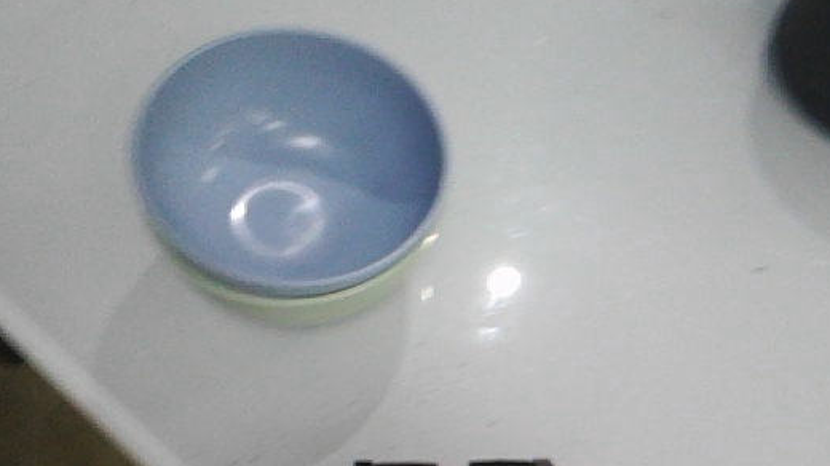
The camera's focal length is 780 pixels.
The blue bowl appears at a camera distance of 39.5 cm.
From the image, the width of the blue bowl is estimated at 12.9 cm.
